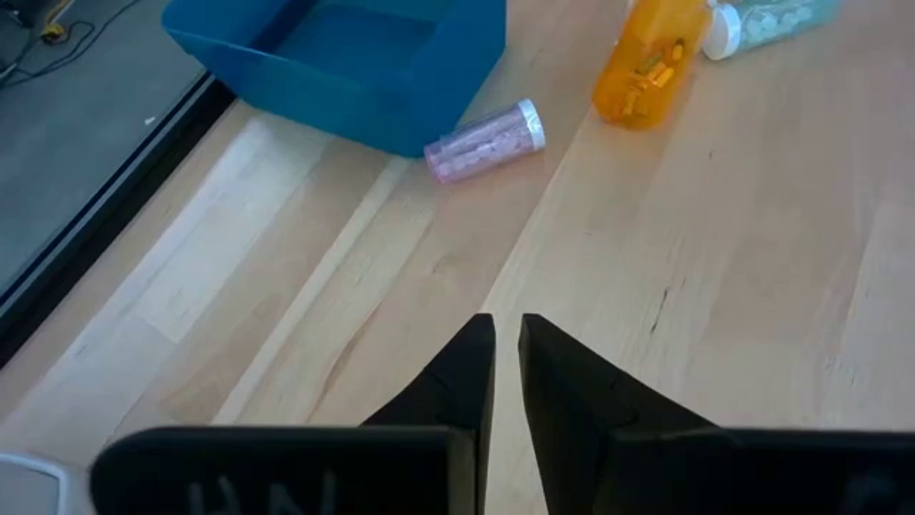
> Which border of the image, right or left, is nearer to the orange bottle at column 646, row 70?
right
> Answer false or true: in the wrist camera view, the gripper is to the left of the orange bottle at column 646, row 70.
true
